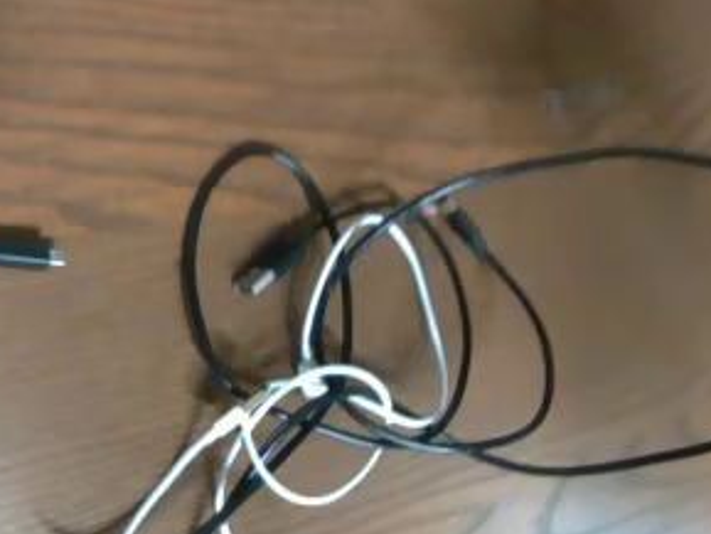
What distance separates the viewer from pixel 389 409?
38.6 centimetres

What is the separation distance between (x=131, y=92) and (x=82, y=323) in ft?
0.30

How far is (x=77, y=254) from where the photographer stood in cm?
29.2

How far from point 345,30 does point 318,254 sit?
4.20 inches

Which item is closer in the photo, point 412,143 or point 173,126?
point 173,126

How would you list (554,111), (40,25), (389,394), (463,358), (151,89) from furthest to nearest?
1. (554,111)
2. (463,358)
3. (389,394)
4. (151,89)
5. (40,25)

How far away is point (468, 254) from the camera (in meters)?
0.45

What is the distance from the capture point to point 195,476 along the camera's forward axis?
1.075 ft

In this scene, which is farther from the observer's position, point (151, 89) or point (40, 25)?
point (151, 89)

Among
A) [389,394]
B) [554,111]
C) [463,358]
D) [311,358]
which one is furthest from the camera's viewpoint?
[554,111]

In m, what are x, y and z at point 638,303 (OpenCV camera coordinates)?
(0.184, 0.026, 0.569)

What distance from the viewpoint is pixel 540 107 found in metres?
0.49

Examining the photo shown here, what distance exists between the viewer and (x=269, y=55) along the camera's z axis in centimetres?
35.6

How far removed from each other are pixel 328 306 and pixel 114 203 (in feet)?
0.39

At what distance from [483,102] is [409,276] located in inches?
4.36

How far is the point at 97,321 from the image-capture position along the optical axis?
297 mm

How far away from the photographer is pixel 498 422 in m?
0.47

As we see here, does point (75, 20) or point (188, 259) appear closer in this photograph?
point (75, 20)

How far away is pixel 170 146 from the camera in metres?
0.32

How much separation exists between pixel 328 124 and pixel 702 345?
1.260 feet

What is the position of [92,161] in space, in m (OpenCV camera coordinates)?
(-0.101, -0.041, 0.297)

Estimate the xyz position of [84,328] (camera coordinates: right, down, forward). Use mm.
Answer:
(-103, 23, 294)

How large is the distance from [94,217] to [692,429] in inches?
19.38
